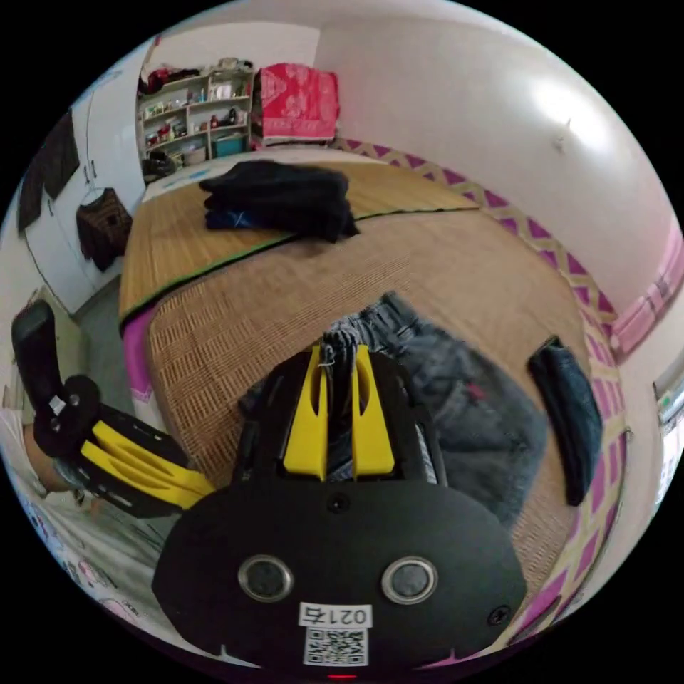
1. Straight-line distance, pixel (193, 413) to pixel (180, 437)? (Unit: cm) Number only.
3.5
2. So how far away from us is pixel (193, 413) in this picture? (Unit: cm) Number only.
19.8
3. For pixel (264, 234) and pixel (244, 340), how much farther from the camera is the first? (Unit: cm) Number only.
13.3
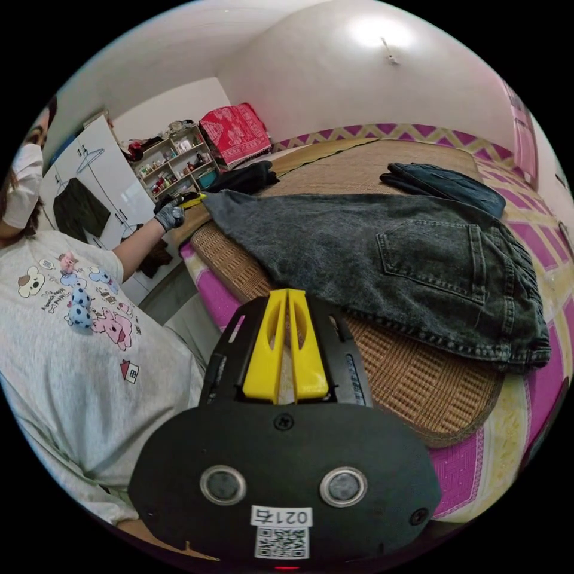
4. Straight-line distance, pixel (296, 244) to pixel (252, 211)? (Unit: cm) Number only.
34.8
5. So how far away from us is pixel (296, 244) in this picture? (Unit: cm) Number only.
35.3
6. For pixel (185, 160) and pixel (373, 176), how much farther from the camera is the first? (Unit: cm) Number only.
162.2
